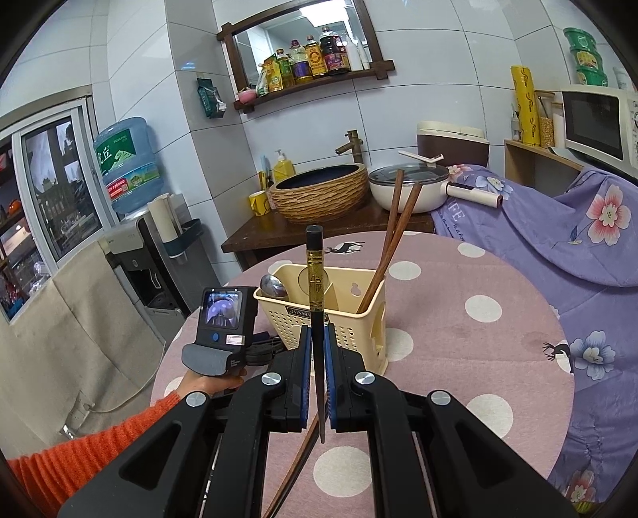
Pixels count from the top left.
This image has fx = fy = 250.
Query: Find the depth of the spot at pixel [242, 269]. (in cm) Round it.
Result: 106cm
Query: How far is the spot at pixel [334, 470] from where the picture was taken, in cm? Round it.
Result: 21cm
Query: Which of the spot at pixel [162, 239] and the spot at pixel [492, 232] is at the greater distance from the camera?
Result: The spot at pixel [162, 239]
